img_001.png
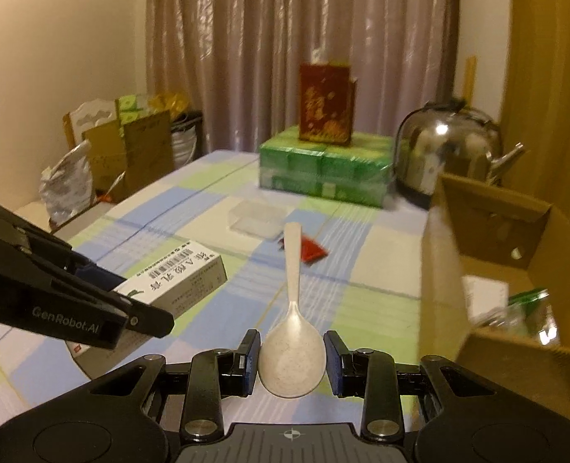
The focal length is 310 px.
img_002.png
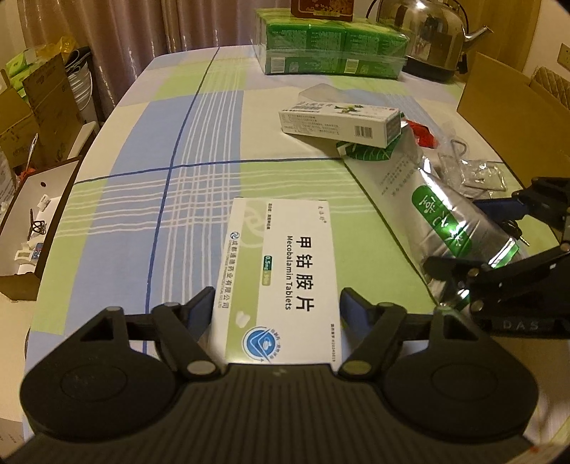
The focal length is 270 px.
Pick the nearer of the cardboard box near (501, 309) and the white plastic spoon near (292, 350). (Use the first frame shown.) the white plastic spoon
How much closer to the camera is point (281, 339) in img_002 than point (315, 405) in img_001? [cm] 11.6 cm
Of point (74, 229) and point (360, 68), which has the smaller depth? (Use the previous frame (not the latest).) point (74, 229)
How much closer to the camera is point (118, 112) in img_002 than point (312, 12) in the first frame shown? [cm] 99.3 cm
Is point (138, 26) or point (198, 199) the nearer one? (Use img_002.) point (198, 199)
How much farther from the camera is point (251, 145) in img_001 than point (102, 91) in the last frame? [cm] 60.2 cm
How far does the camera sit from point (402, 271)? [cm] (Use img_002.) around 18.8 cm
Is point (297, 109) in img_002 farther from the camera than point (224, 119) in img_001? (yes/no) no
